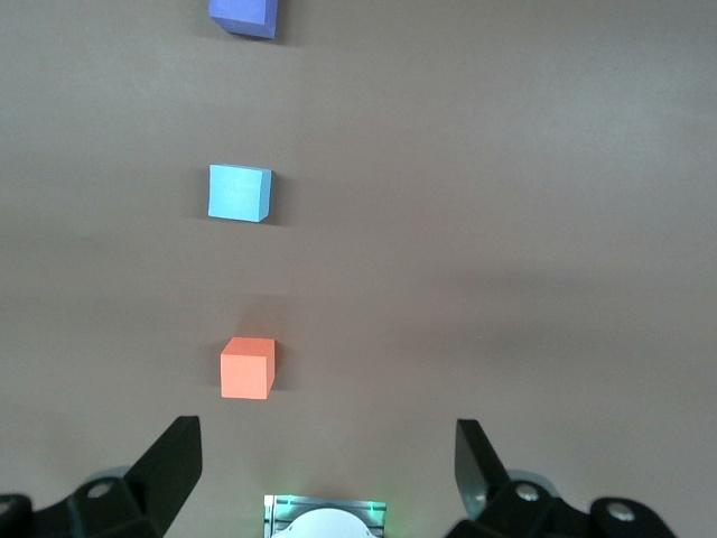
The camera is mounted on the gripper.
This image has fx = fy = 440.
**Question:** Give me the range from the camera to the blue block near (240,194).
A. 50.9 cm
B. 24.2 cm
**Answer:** A

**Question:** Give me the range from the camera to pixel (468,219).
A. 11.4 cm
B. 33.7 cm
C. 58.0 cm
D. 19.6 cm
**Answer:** C

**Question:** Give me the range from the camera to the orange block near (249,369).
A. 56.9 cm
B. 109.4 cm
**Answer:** A

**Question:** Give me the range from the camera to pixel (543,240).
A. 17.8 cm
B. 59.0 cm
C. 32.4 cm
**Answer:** B

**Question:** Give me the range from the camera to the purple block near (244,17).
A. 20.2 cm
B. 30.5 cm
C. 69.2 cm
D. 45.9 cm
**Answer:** D

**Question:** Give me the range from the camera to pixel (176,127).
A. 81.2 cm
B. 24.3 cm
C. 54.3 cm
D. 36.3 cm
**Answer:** C

